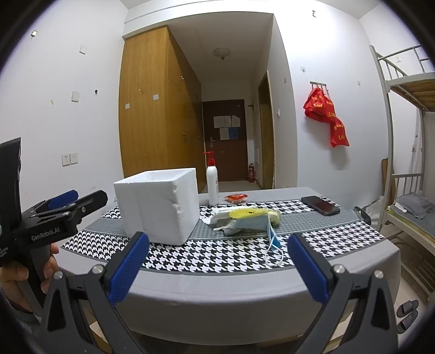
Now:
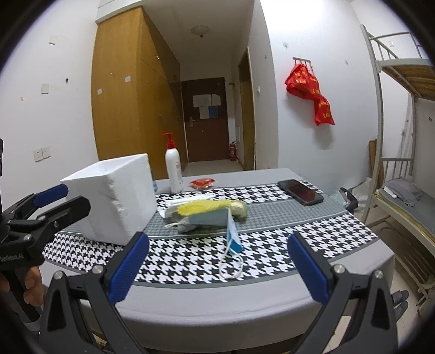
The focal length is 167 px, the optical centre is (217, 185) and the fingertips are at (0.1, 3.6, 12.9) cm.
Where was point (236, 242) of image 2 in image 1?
[277, 240]
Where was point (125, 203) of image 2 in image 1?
[182, 206]
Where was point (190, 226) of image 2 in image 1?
[236, 229]
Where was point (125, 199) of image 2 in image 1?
[182, 203]
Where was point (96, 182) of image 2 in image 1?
[159, 186]
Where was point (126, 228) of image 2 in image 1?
[181, 229]
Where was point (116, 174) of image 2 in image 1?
[179, 181]
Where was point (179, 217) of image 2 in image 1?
[225, 223]
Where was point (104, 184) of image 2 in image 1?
[168, 189]
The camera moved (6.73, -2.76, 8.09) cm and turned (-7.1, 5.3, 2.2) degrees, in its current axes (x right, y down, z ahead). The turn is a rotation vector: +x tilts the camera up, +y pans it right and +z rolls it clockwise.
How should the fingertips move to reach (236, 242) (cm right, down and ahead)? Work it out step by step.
Same point in image 1: (277, 240)
Lens distortion: small
With the camera's turn undone = (277, 240) rotated by (7.1, -5.3, -2.2) degrees = (260, 215)
Shift in y = 215 - 242 = -27 px
Pixels from centre = 215 - 185 = 30 px
Depth = (focal length * move down - pixels from centre * move ahead) / shift = (167 * (-2.76) - 30 * 8.09) / (-27) = (-460.92 - 242.7) / (-27) = -703.62 / (-27) = 26.1 cm
Right of the camera ≈ 3.0 cm
Down from the camera ≈ 9.4 cm
From the fingertips = (right, down, depth) - fingertips = (3.0, 9.4, 26.1) - (0.1, 3.6, 12.9) = (2.9, 5.8, 13.2) cm
Is that point where the fingertips would close? no
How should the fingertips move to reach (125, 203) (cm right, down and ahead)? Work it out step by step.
Same point in image 1: (182, 206)
Lens distortion: too large to triangulate
Depth by eye ≈ 29.3 cm
Right of the camera ≈ -18.3 cm
Down from the camera ≈ 3.5 cm
From the fingertips = (right, down, depth) - fingertips = (-18.3, 3.5, 29.3) - (0.1, 3.6, 12.9) = (-18.4, -0.1, 16.4) cm
Is that point where the fingertips would close? no
